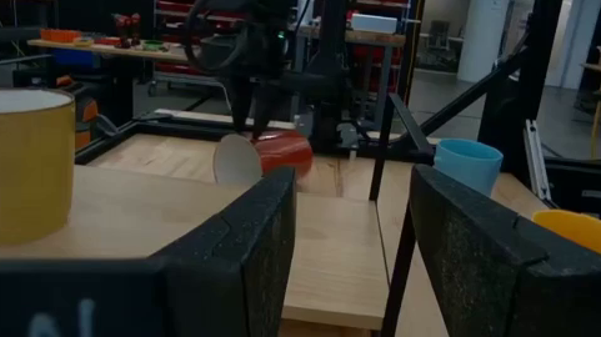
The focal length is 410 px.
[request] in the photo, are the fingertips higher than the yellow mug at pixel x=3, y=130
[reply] no
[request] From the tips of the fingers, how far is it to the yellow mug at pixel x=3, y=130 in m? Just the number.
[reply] 0.318
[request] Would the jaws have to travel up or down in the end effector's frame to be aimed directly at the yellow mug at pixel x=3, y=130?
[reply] down
